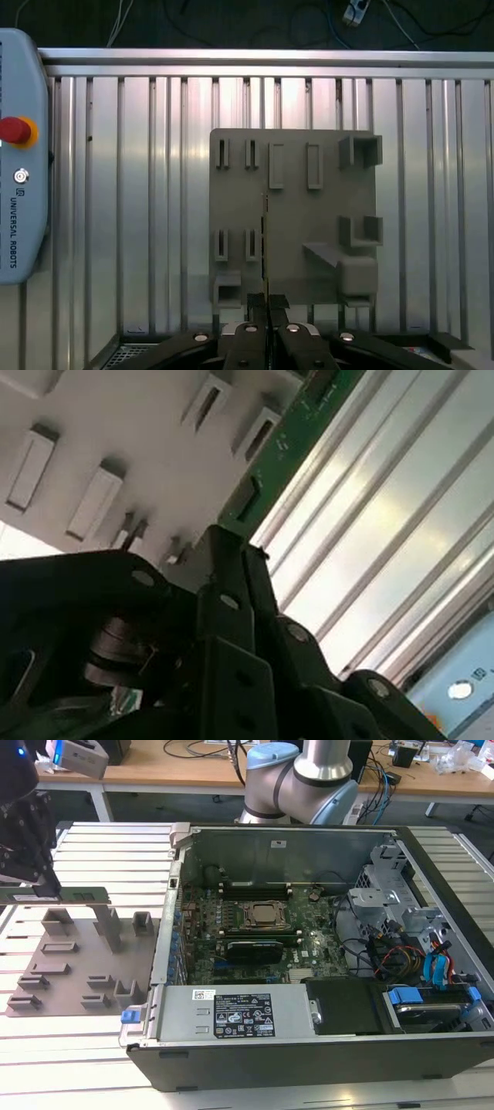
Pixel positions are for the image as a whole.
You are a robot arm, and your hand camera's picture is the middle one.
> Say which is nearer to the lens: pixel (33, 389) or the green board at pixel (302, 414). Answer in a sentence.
Looking at pixel (33, 389) and the green board at pixel (302, 414), what sits nearer the lens is the green board at pixel (302, 414).
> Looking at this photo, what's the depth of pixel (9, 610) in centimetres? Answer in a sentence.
By my estimate, pixel (9, 610) is 8.7 cm from the camera.
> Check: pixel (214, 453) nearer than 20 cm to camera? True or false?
False.
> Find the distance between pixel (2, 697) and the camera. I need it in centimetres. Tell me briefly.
The camera is separated from pixel (2, 697) by 7.2 cm.
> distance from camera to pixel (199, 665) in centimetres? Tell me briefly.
Pixel (199, 665) sits 9.4 cm from the camera.
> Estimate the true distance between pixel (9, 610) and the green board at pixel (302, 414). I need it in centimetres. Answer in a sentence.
Pixel (9, 610) and the green board at pixel (302, 414) sit about 11.9 cm from each other.
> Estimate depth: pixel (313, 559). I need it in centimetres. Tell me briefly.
The range from the camera to pixel (313, 559) is 41.2 cm.
